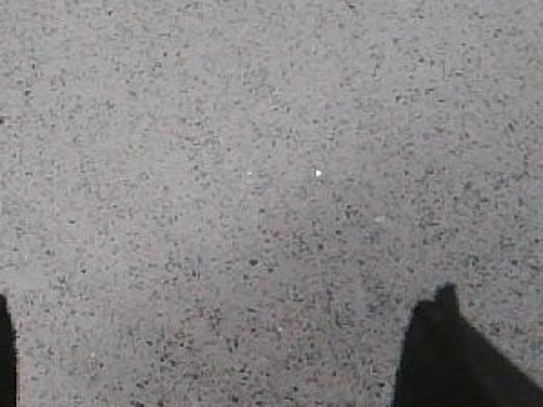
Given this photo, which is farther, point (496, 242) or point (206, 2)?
point (206, 2)

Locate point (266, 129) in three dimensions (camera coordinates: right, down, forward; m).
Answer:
(-0.003, -0.036, 0.439)

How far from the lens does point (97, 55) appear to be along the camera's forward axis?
46.7 centimetres

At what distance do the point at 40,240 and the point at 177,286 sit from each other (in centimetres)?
7.4

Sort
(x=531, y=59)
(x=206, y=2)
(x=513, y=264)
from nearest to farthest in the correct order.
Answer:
1. (x=513, y=264)
2. (x=531, y=59)
3. (x=206, y=2)

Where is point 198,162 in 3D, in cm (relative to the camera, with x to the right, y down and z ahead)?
(-3.6, -2.0, 43.8)

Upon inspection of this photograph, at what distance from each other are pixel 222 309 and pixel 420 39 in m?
0.164

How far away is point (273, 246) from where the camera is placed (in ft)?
1.373

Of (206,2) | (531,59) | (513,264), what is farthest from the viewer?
(206,2)

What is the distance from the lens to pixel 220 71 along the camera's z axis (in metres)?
0.453

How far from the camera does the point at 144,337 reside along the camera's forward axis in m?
0.413

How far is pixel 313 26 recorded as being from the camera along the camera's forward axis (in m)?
0.454

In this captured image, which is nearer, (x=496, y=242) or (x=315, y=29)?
(x=496, y=242)

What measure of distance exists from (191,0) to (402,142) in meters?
0.138

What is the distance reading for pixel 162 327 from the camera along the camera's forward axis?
41.3 cm

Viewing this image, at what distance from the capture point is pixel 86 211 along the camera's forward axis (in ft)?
1.437

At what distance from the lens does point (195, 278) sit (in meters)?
0.418

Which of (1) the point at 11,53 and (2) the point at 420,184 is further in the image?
(1) the point at 11,53

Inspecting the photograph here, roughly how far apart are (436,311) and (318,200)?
0.310m

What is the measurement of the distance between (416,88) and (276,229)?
0.317 ft

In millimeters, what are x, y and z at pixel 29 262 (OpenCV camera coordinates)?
(-117, 29, 433)

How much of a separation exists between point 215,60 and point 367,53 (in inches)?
3.06

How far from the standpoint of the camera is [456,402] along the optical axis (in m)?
0.097
